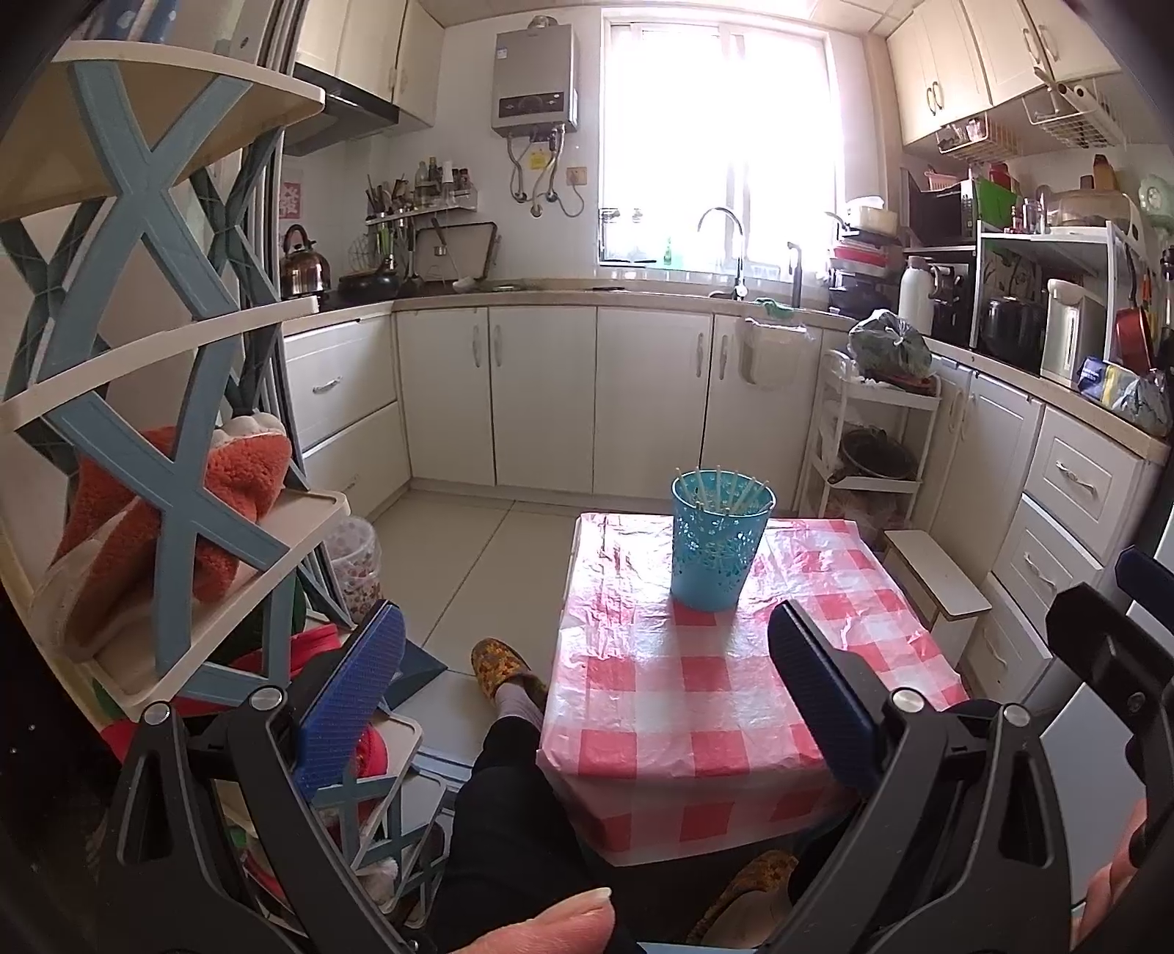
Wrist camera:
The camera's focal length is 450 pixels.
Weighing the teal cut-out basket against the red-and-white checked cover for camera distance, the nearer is the red-and-white checked cover.
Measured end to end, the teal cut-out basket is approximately 19.4cm.
